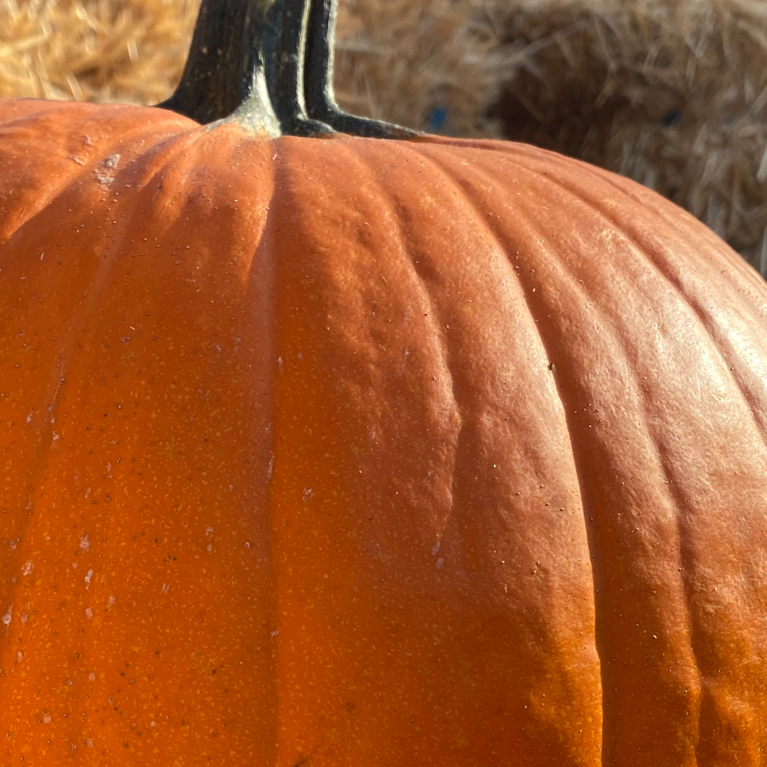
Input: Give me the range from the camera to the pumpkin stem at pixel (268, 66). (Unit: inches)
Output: The range from the camera to the pumpkin stem at pixel (268, 66) is 22.5 in.
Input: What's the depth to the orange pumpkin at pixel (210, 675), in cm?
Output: The range from the camera to the orange pumpkin at pixel (210, 675) is 46.4 cm.
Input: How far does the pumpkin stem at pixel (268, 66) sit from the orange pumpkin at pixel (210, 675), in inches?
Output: distance from the orange pumpkin at pixel (210, 675) to the pumpkin stem at pixel (268, 66) is roughly 7.1 in
